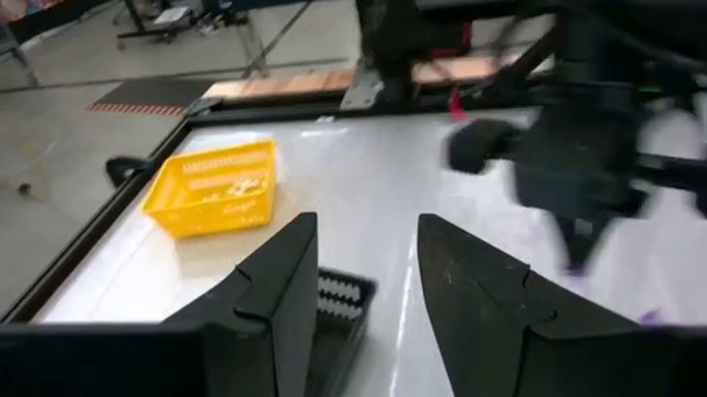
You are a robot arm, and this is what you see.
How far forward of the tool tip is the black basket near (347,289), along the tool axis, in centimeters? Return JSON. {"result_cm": 21.8}
